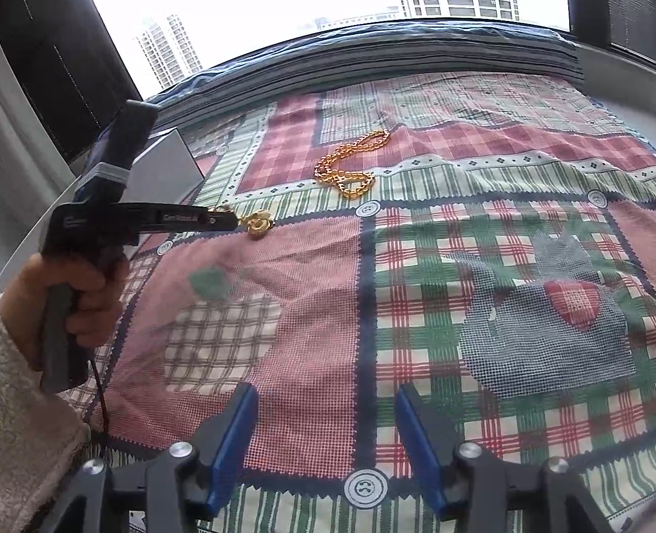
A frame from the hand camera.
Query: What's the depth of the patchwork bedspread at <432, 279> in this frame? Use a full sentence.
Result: The patchwork bedspread at <432, 279> sits 0.212 meters from the camera.
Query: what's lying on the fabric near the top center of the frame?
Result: It's a gold-colored chain, loosely bunched up.
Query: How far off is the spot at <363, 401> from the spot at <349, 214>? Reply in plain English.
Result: Straight-line distance, the spot at <349, 214> to the spot at <363, 401>: 0.179 meters.
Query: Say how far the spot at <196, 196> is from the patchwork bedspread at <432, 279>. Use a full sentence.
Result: The distance of the spot at <196, 196> from the patchwork bedspread at <432, 279> is about 0.349 meters.
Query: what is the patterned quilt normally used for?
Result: It's normally used to cover a bed, for warmth or decoration.
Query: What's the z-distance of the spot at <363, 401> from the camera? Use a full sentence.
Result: The z-distance from the camera to the spot at <363, 401> is 0.171 meters.
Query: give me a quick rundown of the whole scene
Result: A hand on the left holds a black handheld device out over a patchwork cover, with gold-colored jewelry lying on it. Two dark gripper fingers with blue pads come in from the bottom edge. Behind it all there's a striped, rolled-looking fabric and a window with tall buildings outside.
